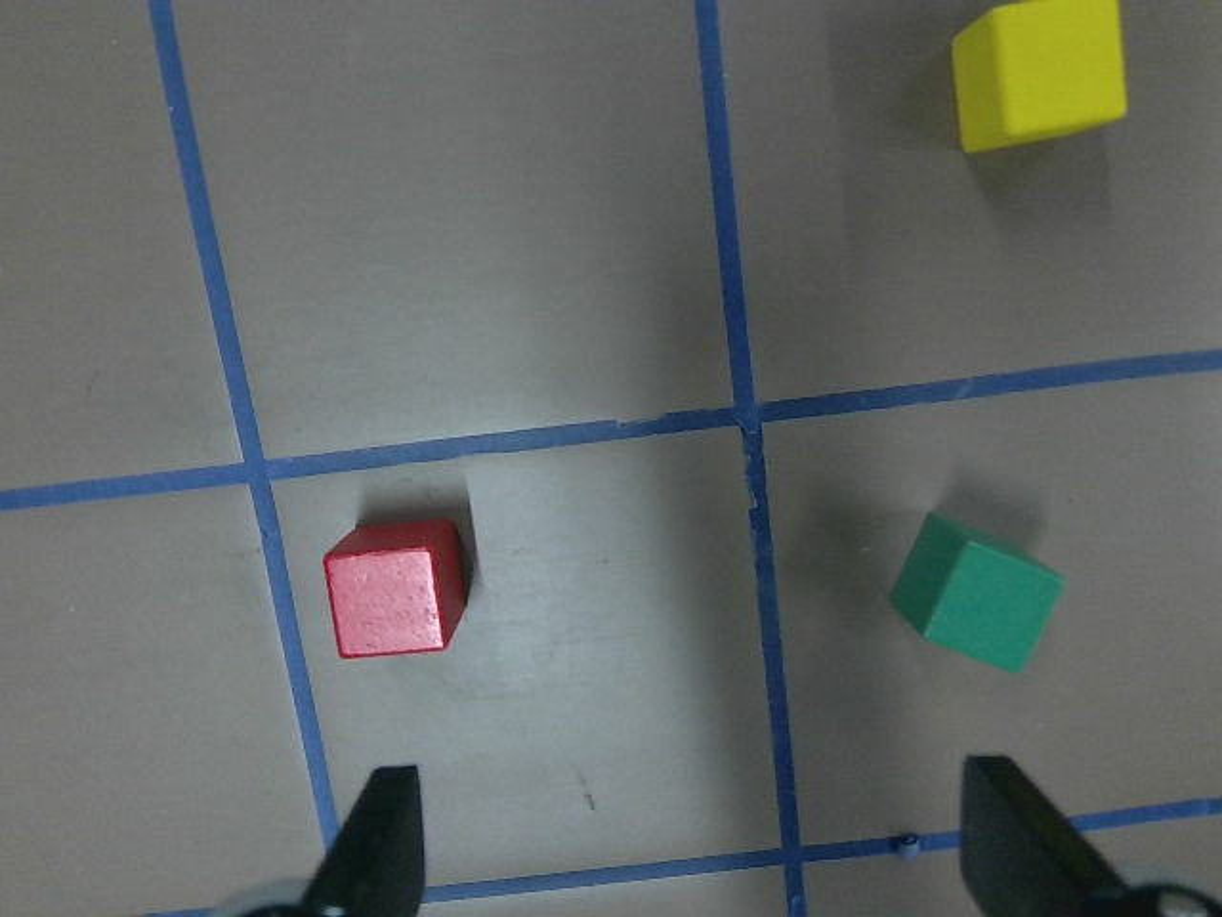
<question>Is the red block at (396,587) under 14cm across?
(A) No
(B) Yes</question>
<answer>B</answer>
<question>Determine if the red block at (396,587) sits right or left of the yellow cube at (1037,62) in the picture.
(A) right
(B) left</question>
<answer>B</answer>
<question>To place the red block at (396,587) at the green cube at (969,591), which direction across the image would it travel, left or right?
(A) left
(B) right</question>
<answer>B</answer>
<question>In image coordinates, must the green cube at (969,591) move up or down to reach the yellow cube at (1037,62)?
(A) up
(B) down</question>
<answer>A</answer>
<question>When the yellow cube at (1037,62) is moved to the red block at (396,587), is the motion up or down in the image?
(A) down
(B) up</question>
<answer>A</answer>
